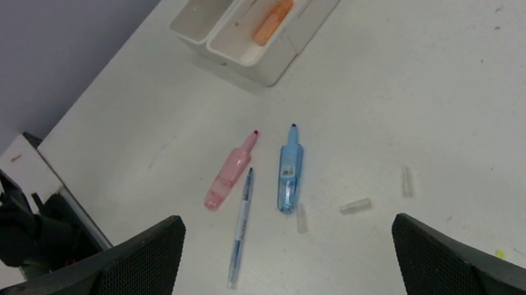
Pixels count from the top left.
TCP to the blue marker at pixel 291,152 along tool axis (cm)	20.6
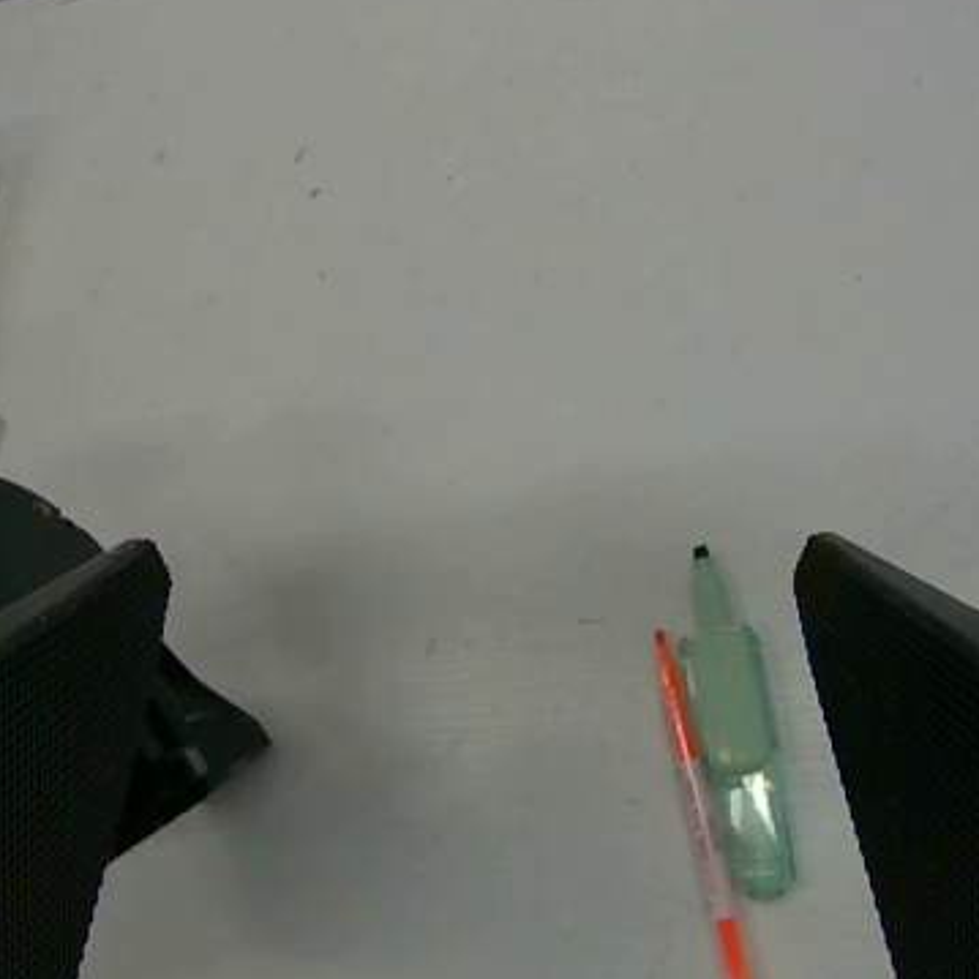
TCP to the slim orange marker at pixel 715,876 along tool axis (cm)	2.2
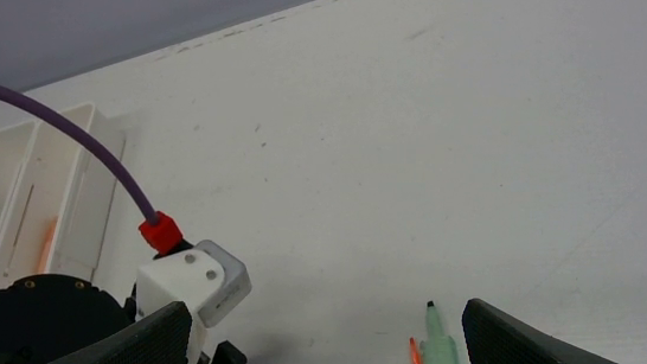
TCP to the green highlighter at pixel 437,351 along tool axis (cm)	8.2
